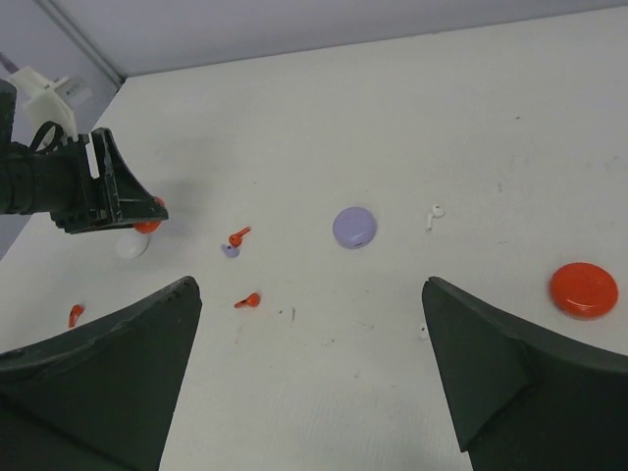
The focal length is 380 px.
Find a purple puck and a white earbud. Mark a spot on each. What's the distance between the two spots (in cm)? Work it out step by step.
Purple puck: at (352, 227), depth ≈ 43.1 cm
White earbud: at (432, 214), depth ≈ 42.4 cm
Gap across the image ≈ 8.9 cm
Depth gap = 43.1 - 42.4 = 0.7 cm
Straight-line distance = √(gap across the image² + depth gap²) = √(8.9² + 0.7²) = 8.9 cm
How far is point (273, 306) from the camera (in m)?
0.438
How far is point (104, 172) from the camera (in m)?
0.388
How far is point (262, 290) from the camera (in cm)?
45.4
